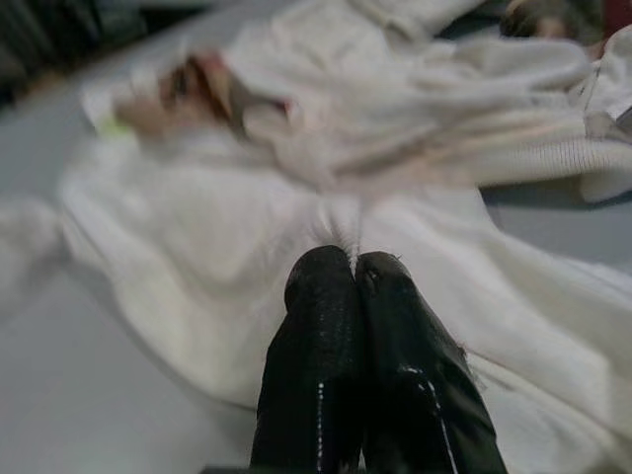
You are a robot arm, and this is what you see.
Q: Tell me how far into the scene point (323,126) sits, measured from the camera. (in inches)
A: 8.2 inches
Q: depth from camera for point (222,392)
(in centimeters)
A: 15.2 centimeters
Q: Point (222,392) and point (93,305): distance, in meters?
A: 0.104 meters
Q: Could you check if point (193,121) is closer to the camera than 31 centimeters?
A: yes
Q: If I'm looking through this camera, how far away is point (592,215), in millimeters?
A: 169 millimeters
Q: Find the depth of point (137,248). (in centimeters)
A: 21.1 centimeters
